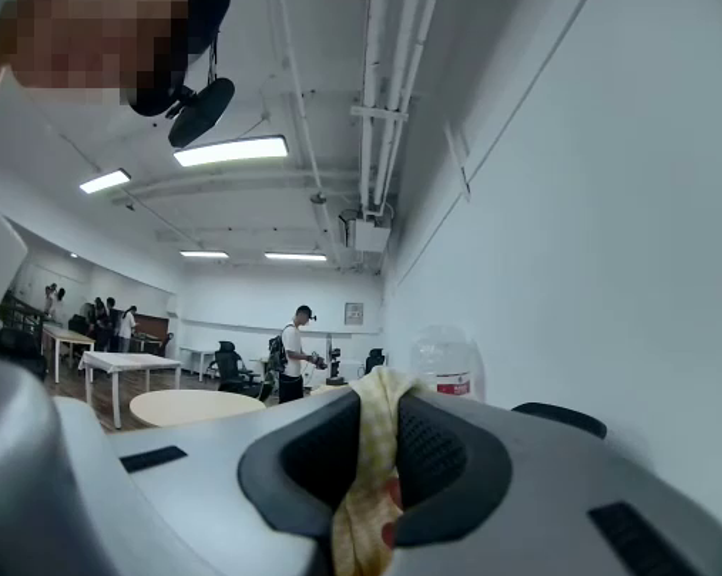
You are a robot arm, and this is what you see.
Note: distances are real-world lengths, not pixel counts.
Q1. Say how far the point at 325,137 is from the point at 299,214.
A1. 185 centimetres

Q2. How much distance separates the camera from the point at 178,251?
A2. 556 centimetres

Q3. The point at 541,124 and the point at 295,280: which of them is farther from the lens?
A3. The point at 295,280

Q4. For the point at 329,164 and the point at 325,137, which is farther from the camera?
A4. The point at 329,164

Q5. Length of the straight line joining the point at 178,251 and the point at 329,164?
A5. 584 centimetres

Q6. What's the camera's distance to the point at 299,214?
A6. 415 centimetres

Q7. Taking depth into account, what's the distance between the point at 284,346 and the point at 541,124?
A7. 311 centimetres

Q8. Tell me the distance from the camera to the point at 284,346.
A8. 274 centimetres

